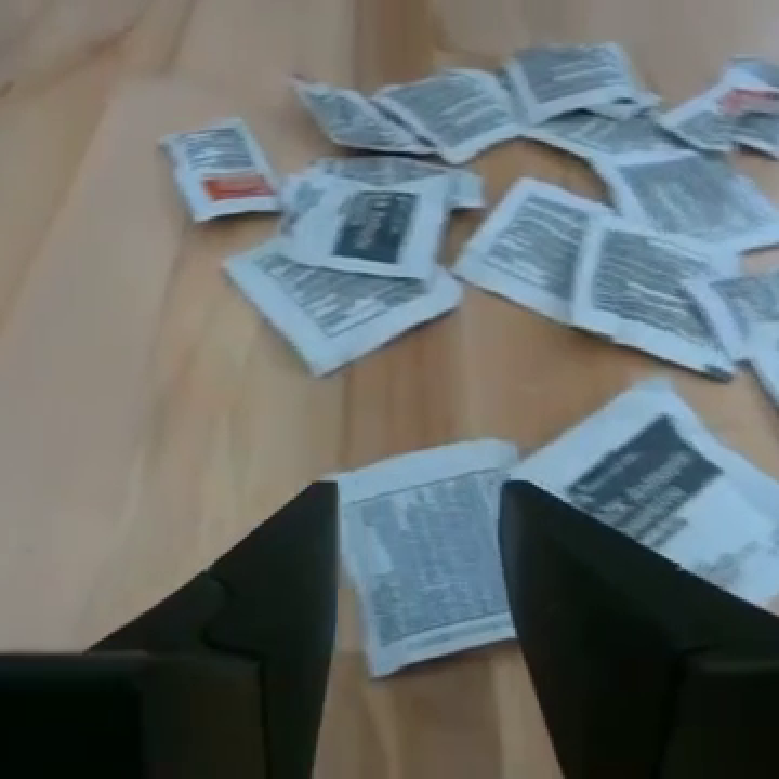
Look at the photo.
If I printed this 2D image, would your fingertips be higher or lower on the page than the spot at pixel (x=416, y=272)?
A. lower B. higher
A.
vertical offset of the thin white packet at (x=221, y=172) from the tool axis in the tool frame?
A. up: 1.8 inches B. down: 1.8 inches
A.
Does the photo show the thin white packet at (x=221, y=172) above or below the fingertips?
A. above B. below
A.
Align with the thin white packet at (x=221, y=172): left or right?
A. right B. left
B.
